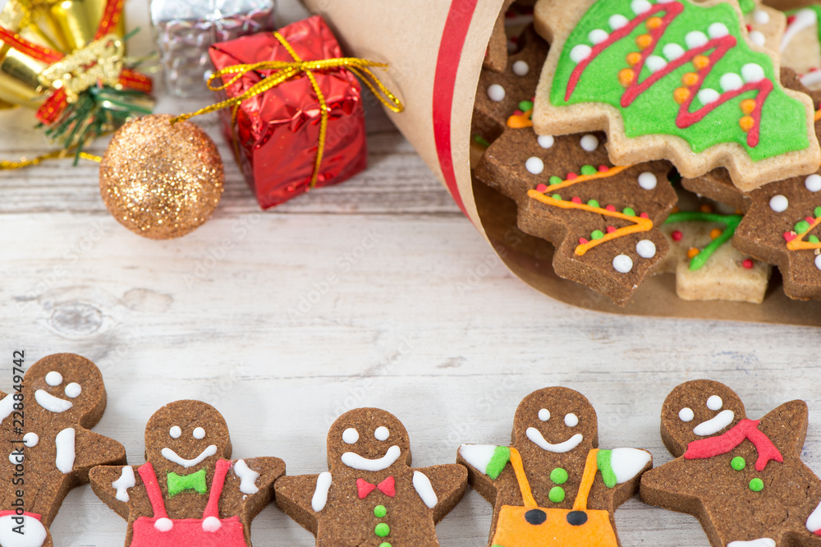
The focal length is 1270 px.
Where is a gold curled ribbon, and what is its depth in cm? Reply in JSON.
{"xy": [294, 73], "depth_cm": 37.8}
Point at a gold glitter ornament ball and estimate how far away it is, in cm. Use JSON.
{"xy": [161, 176], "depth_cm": 37.0}
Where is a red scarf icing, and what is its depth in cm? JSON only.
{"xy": [734, 442], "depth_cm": 34.8}
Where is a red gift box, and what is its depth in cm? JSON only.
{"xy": [293, 114], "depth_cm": 37.6}
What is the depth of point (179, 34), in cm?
39.5
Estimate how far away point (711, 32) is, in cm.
37.5
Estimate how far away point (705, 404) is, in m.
0.356
